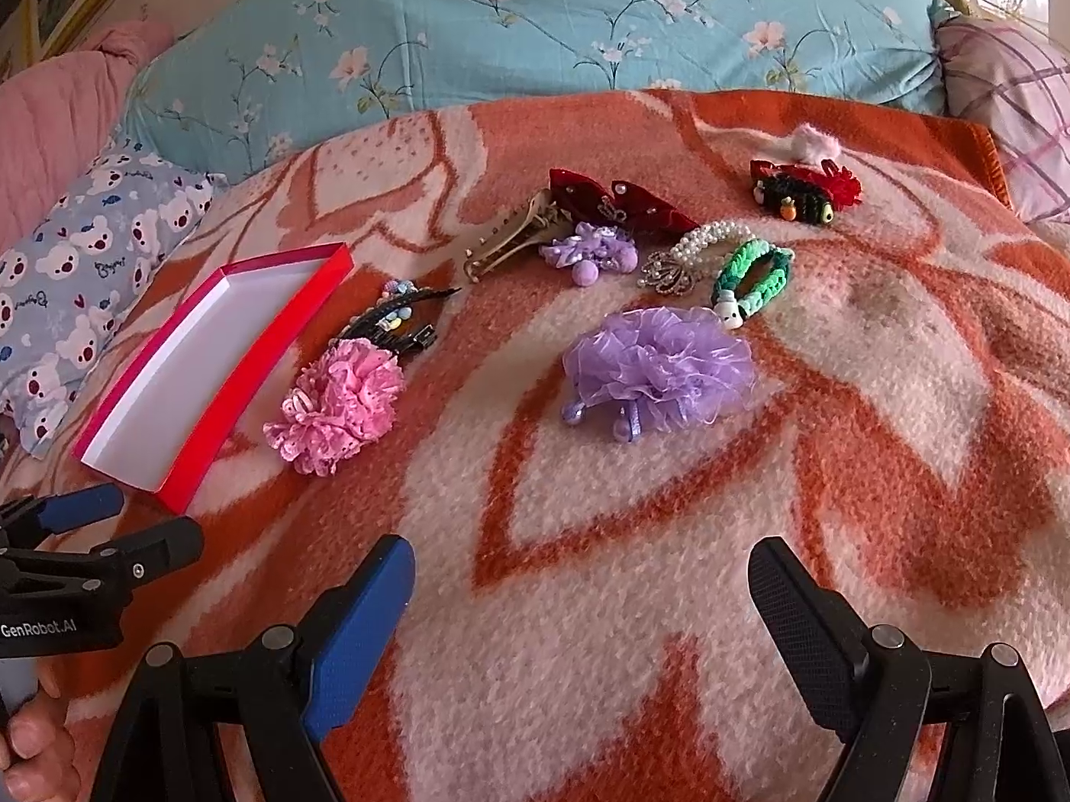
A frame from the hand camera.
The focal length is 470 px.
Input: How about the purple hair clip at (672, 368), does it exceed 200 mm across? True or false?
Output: False.
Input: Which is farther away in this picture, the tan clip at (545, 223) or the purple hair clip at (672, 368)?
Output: tan clip
